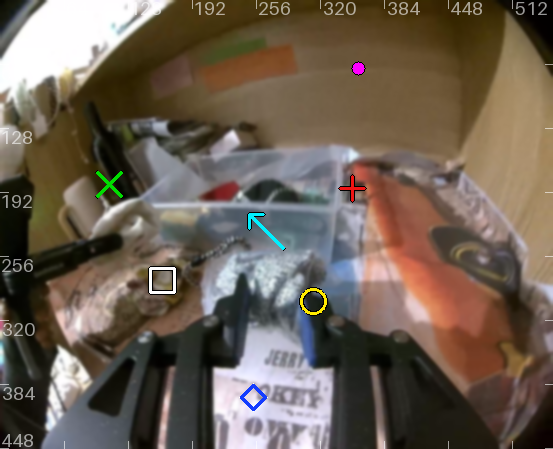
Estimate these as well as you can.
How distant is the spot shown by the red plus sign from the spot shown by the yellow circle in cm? 28.1 cm
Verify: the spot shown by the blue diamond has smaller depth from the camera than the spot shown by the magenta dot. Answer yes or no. yes
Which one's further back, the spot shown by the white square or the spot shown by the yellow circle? Farther: the spot shown by the white square
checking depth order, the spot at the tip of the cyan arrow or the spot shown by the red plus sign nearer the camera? I'd say the spot at the tip of the cyan arrow.
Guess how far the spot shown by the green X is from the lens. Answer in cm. Approximately 33.1 cm.
